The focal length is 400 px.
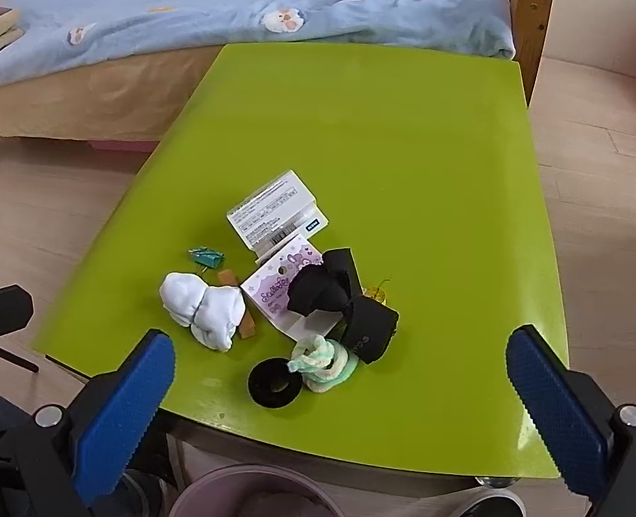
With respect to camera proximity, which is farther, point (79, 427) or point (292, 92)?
point (292, 92)

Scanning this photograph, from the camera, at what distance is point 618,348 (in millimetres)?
615

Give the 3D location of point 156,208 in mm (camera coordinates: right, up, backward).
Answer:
(-169, 49, -391)

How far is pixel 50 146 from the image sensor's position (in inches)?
47.18

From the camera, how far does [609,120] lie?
1.03 m

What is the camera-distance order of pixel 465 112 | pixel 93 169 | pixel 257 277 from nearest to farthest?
pixel 257 277 < pixel 465 112 < pixel 93 169

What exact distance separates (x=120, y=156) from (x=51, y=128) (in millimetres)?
248

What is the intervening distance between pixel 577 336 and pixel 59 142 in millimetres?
1670

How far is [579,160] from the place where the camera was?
0.93 m

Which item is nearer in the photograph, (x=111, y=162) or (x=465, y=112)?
(x=465, y=112)

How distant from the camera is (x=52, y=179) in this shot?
1086 mm

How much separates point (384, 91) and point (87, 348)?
455 mm

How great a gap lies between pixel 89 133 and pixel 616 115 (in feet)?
5.57

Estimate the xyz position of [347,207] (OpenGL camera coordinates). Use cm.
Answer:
(2.8, 4.7, -37.0)

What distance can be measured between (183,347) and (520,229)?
314 mm

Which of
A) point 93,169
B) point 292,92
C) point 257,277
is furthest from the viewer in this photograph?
point 93,169

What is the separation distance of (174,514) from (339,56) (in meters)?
0.66

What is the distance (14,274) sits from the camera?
0.86 metres

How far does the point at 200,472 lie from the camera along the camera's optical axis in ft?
1.89

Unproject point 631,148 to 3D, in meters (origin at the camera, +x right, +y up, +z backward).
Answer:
(1.000, 0.327, -0.946)

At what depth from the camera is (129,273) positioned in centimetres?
34.4

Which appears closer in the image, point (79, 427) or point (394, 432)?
point (79, 427)

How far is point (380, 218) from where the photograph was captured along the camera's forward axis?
360 mm
